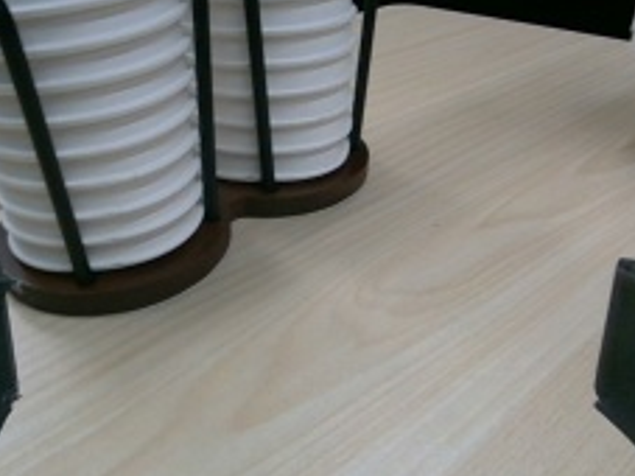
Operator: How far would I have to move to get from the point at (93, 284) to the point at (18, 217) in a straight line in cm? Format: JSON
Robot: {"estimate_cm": 3.9}
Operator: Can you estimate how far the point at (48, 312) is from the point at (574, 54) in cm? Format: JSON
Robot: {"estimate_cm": 46.2}
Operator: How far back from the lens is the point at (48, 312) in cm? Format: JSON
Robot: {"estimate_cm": 22.9}
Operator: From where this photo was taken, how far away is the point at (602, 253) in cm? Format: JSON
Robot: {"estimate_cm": 27.2}
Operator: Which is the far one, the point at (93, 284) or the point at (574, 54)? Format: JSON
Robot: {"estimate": "point at (574, 54)"}
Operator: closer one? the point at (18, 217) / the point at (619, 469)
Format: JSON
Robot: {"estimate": "point at (619, 469)"}
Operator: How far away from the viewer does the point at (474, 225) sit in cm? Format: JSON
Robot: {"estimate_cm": 28.9}
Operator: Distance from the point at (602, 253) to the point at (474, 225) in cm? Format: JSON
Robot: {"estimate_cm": 5.4}
